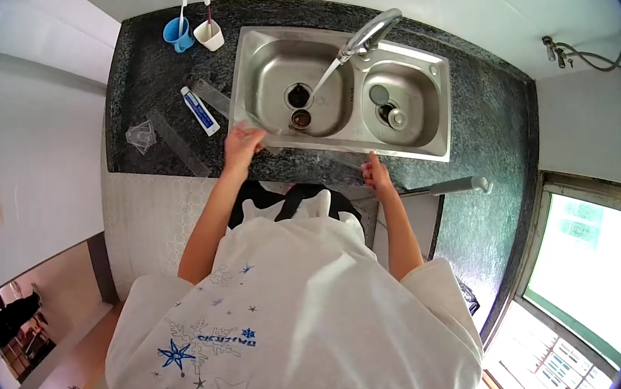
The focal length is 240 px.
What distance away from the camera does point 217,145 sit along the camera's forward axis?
0.669 meters

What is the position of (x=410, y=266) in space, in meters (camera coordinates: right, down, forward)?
(0.217, 0.157, 0.471)

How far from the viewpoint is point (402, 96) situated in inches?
32.92

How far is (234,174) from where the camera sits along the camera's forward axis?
19.31 inches

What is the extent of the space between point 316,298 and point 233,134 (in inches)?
16.17

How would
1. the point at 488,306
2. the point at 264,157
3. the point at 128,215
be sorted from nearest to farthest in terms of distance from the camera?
the point at 264,157
the point at 488,306
the point at 128,215

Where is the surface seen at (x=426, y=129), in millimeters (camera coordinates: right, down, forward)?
(458, -252, 836)

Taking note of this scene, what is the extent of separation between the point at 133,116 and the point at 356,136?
76.6 centimetres

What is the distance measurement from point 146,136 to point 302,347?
767 millimetres

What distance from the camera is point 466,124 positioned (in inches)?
28.76

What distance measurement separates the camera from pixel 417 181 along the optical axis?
749 millimetres

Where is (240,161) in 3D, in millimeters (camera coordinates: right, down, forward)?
(-150, -72, 497)

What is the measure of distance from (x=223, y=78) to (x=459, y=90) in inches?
32.97

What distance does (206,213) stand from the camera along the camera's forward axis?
454 mm

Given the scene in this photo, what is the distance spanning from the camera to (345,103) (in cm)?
81.0

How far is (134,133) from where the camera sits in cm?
62.9

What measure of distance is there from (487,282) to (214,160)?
130.3 centimetres

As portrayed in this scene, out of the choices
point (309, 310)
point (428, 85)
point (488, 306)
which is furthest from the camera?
point (488, 306)

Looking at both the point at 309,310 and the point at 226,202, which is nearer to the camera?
the point at 309,310

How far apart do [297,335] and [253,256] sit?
7.13 inches

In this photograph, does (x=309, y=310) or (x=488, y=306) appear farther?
(x=488, y=306)

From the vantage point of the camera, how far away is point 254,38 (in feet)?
2.026
